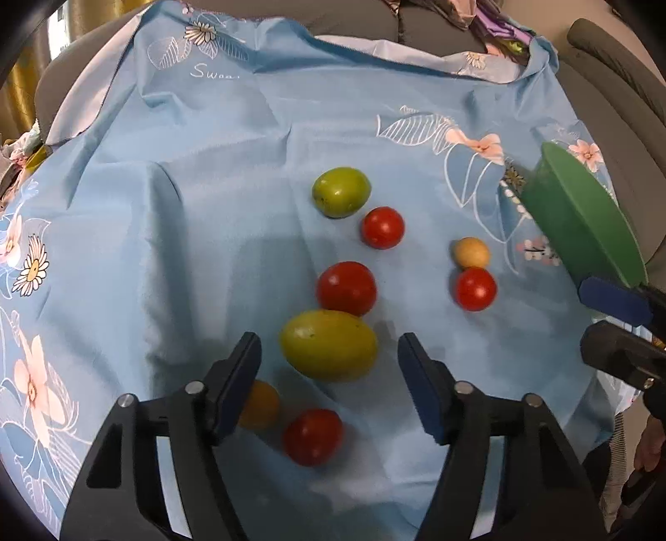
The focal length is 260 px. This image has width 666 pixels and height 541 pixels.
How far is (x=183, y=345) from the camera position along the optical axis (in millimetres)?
106

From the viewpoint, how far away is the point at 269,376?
0.120 meters

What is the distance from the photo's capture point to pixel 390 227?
15.4 centimetres

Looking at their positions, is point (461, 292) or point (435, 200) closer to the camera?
point (461, 292)

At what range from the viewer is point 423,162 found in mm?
212

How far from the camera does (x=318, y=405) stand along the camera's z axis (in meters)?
0.116

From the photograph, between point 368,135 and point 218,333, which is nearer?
point 218,333

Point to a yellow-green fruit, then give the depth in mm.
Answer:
[329, 344], 103 mm

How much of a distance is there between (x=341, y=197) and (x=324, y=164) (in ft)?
0.191

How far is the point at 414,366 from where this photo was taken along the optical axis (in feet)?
0.306

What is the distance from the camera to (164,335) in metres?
0.096

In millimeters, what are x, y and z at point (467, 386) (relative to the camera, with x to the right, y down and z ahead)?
(46, 39, 72)

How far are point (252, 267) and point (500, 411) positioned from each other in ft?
0.471

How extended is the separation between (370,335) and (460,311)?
7.7cm

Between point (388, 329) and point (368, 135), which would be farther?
point (368, 135)

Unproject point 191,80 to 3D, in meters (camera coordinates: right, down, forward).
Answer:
(-0.216, -0.290, 0.259)

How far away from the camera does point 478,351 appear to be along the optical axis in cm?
13.8

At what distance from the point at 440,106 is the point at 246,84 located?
11.12 inches
